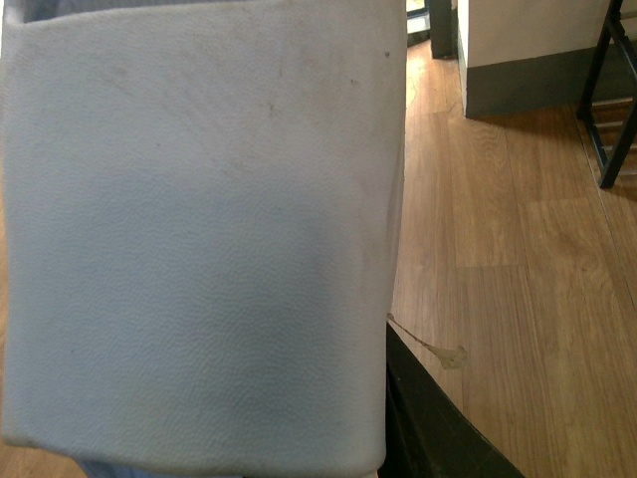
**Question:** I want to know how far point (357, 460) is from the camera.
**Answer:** ~6.2 centimetres

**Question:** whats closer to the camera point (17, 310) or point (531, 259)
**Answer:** point (17, 310)

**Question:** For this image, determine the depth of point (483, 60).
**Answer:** ~65.9 centimetres

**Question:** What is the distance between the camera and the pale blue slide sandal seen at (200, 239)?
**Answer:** ~6.0 centimetres

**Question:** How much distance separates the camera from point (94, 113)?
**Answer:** ~6.3 centimetres

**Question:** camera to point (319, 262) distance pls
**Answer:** ~6.3 centimetres

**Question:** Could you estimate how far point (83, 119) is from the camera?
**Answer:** ~6.4 centimetres

